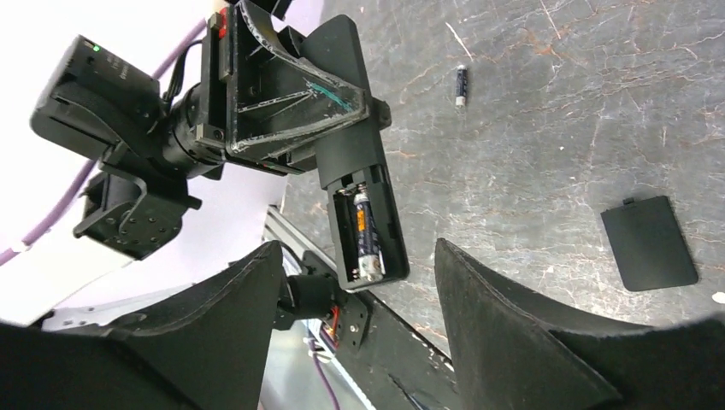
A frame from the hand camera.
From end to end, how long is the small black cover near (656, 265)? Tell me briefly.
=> Around 2.2 inches, longest side.
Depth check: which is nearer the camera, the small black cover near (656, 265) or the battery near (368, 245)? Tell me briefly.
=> Going with the battery.
